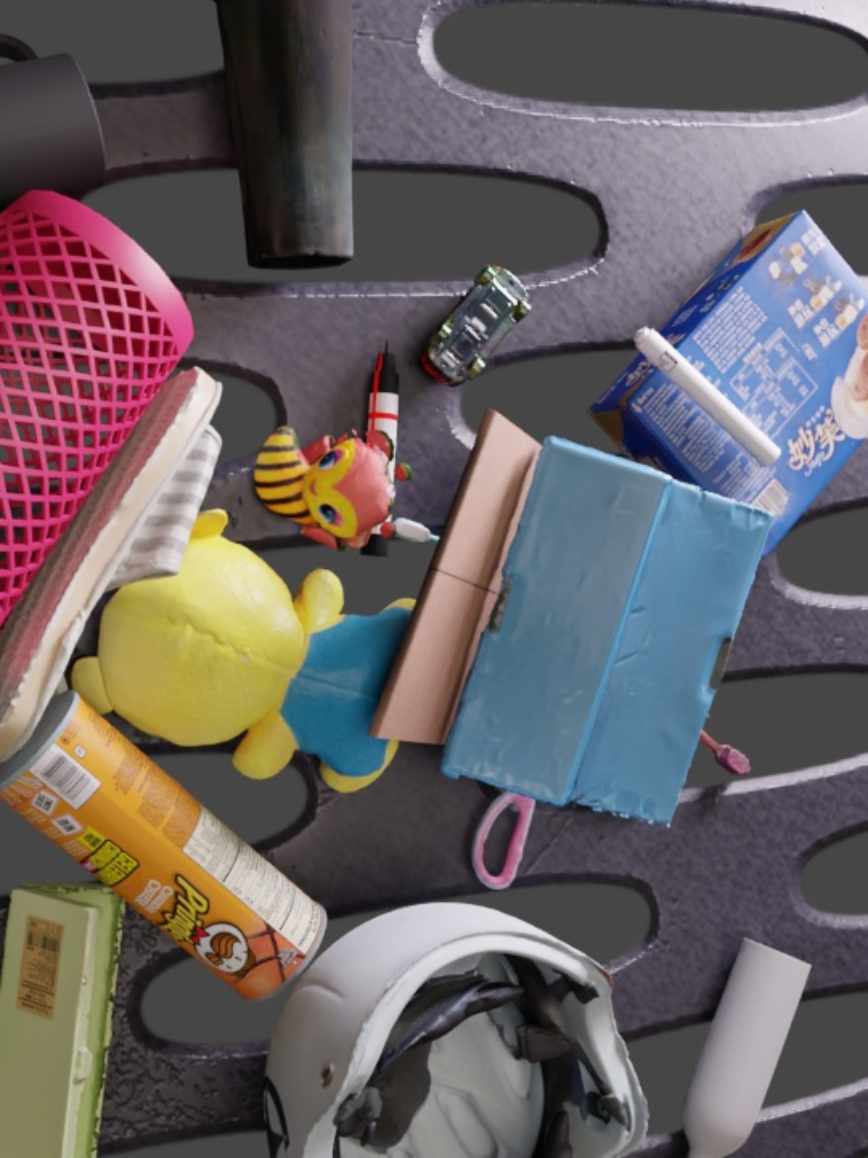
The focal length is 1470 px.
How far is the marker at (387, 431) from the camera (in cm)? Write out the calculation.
Opposite edges: (386, 343), (372, 557)
True size across the line of sight: about 14.4 cm
Size in pixels = sqrt((386 - 372)^2 + (557 - 343)^2) = 214 px
Distance = focal length * true size / size in pixels = 1470 * 14.4 / 214 = 98.9 cm
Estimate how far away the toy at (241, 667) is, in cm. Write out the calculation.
Opposite edges: (103, 606), (398, 745)
True size across the line of sight: about 20.6 cm
Size in pixels = sqrt((398 - 103)^2 + (745 - 606)^2) = 326 px
Distance = focal length * true size / size in pixels = 1470 * 20.6 / 326 = 92.9 cm
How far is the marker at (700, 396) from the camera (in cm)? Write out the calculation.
Opposite edges: (636, 331), (776, 461)
True size across the line of sight: about 13.0 cm
Size in pixels = sqrt((776 - 636)^2 + (461 - 331)^2) = 191 px
Distance = focal length * true size / size in pixels = 1470 * 13.0 / 191 = 100.1 cm
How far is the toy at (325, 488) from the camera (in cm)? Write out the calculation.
Opposite edges: (253, 473), (409, 473)
True size across the line of sight: about 10.1 cm
Size in pixels = 409 - 253 = 156 px
Distance = focal length * true size / size in pixels = 1470 * 10.1 / 156 = 95.2 cm
